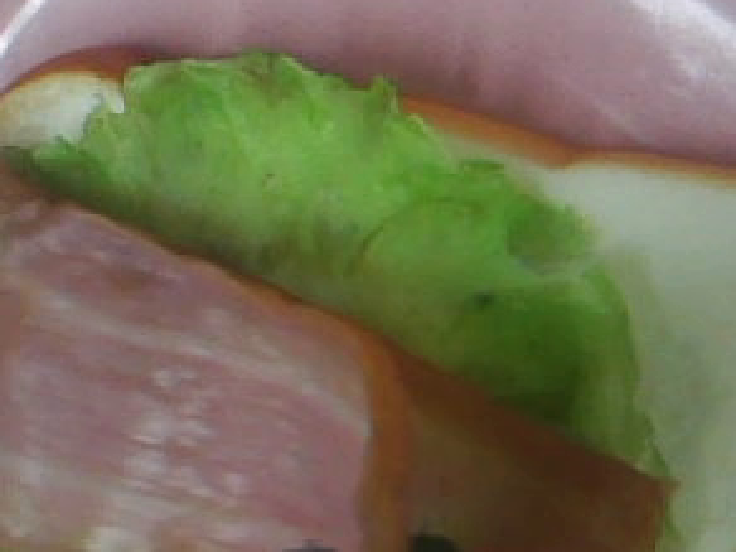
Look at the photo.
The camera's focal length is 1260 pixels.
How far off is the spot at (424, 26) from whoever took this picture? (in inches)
That's 7.4in.

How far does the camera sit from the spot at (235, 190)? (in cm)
17.6cm or so.

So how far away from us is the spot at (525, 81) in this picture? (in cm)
Around 18.4cm.

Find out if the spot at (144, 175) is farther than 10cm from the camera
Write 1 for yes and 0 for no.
1

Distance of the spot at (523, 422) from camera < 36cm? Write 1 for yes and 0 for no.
1

